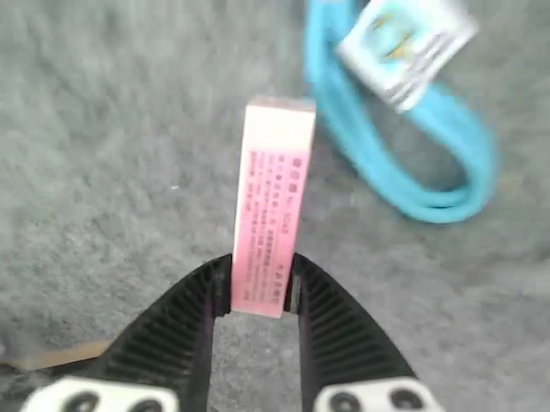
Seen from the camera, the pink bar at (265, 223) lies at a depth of 113 mm.
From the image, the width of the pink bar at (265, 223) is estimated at 18 mm.
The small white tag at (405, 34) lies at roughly 112 mm from the camera.
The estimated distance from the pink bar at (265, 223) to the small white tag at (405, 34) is 68 mm.
